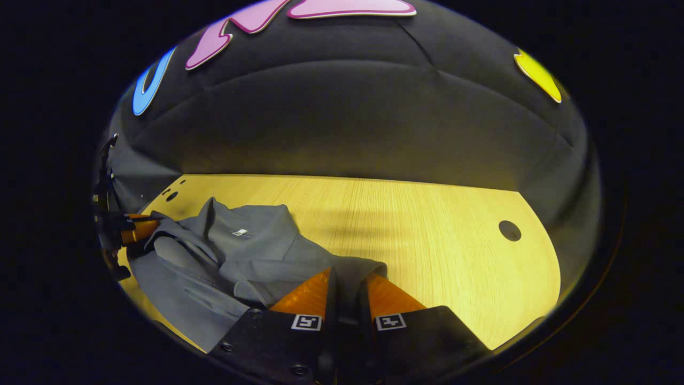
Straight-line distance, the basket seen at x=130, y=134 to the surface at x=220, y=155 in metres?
not in this picture

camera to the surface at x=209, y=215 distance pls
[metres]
0.239

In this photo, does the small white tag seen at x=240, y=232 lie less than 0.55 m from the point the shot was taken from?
yes

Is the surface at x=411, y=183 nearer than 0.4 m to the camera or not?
yes

